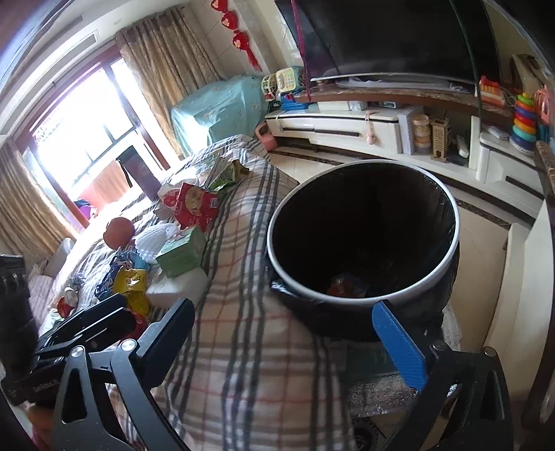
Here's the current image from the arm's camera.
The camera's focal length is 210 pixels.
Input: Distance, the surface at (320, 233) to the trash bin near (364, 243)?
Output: Just about 7.4 centimetres.
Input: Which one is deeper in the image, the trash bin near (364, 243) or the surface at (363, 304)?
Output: the trash bin near (364, 243)
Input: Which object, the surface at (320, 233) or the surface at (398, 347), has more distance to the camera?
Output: Farther: the surface at (320, 233)
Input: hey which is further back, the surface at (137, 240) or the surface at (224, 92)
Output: I think the surface at (224, 92).
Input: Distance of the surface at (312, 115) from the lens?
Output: The surface at (312, 115) sits about 118.8 centimetres away.
